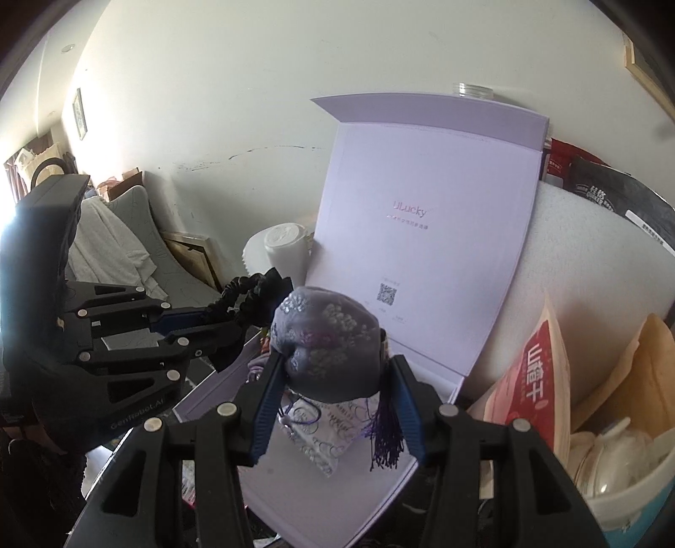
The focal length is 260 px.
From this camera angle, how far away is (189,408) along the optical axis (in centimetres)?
23.9

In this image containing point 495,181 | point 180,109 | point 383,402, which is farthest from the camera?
point 180,109

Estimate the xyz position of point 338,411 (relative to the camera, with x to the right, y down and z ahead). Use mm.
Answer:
(2, 114, 230)

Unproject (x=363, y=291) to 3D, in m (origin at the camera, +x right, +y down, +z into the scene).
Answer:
(0.030, 0.000, 0.286)

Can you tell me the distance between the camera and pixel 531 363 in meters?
0.137

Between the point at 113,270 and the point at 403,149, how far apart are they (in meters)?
0.896

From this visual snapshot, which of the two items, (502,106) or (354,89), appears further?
(354,89)

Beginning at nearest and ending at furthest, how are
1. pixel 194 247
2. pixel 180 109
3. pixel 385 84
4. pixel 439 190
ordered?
pixel 439 190 → pixel 385 84 → pixel 180 109 → pixel 194 247

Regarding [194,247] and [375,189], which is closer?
[375,189]

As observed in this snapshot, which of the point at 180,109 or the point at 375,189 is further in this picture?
the point at 180,109

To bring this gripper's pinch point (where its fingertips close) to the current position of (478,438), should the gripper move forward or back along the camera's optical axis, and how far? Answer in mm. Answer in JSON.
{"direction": "back", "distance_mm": 70}

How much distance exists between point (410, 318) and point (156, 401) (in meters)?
0.231

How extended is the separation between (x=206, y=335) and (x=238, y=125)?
0.547m

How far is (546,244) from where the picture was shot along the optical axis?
0.161 m

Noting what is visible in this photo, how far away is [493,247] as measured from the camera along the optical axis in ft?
0.636

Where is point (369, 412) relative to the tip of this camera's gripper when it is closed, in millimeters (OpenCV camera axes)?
(32, 84, 107)

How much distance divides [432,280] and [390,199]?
0.300 ft

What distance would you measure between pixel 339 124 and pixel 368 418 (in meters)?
0.327

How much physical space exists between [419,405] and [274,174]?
0.569m

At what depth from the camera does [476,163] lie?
0.187 m

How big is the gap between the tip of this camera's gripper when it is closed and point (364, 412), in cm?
13.7

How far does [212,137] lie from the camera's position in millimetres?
531

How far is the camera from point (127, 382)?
9.0 centimetres

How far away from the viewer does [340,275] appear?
301 millimetres

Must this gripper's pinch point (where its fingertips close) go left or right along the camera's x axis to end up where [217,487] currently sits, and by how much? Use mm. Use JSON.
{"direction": "left", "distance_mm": 29}

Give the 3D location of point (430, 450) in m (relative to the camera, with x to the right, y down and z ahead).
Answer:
(0.028, 0.048, 0.063)

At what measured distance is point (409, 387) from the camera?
0.090 meters
